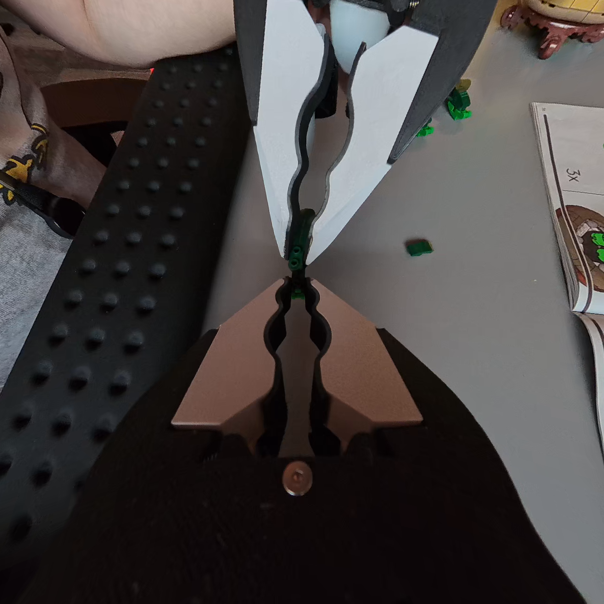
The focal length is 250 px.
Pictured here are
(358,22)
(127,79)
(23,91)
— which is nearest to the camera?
(358,22)

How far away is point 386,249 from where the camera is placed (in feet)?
0.600

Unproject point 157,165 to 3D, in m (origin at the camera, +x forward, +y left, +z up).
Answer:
(0.186, 0.106, 0.100)

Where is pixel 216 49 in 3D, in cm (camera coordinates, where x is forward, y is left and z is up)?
(22.5, 7.6, 22.4)

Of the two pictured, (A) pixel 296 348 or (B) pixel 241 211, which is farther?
(B) pixel 241 211

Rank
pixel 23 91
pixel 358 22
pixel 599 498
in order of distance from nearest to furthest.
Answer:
1. pixel 358 22
2. pixel 599 498
3. pixel 23 91

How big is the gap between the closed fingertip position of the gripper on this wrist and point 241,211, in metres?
0.084

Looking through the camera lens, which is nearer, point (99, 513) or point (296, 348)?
point (99, 513)

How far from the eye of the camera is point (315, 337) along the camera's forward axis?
0.109m

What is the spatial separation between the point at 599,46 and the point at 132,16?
43.2 cm

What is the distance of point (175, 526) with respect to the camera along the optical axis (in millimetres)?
44

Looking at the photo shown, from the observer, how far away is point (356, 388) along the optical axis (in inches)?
2.87

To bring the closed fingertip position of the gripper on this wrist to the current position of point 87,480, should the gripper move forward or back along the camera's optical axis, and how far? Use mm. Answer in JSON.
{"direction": "back", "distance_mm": 99}

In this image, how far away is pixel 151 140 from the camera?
0.636 feet

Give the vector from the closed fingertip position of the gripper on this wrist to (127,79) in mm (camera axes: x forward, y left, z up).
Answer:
(227, 260, 321)

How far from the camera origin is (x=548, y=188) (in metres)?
0.196

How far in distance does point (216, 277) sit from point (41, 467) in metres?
0.131

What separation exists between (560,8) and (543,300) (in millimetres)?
258

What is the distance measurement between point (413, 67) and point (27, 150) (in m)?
0.262

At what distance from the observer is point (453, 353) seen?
15.8 centimetres

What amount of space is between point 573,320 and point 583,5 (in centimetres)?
26.5

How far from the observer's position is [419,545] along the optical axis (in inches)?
1.65

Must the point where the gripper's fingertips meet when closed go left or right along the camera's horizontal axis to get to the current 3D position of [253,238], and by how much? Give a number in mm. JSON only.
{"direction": "left", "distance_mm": 35}

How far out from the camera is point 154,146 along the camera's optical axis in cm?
19.2

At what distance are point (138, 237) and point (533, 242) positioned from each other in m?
0.274

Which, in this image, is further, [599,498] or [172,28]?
[172,28]

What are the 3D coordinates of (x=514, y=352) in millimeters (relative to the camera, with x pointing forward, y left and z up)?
(157, -132, -31)
